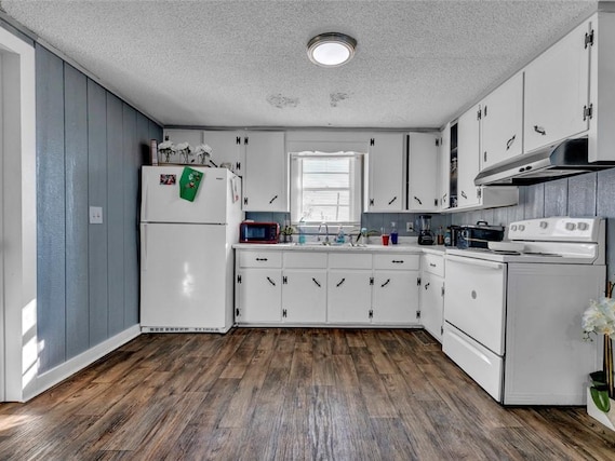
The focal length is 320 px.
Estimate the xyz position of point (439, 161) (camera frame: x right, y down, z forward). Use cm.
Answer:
(148, -77, 358)

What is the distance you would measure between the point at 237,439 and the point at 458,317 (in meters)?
1.69

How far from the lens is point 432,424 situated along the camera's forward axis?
1.67 m

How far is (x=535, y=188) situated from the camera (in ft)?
7.85

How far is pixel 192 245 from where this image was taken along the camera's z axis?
3104 mm

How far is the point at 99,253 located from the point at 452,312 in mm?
2783

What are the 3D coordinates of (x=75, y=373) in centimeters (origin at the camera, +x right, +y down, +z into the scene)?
(-162, 99, 233)

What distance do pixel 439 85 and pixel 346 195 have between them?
5.43 ft

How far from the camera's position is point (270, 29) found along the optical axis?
1873mm

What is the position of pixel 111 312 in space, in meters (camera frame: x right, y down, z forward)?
(-1.62, 0.68, 2.77)

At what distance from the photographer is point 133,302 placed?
10.2 ft

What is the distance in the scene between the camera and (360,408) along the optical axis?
5.97 feet

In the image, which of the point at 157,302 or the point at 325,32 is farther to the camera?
the point at 157,302

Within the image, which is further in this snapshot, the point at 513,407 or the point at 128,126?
the point at 128,126

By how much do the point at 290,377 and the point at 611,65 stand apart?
2.55 metres

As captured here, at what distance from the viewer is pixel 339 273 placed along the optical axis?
327 centimetres

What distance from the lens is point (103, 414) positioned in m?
1.81

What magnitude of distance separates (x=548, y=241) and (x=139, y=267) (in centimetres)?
341

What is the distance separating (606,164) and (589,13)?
2.55ft

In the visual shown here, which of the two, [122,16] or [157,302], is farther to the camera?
[157,302]

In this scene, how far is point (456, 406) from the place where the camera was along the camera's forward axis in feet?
6.02
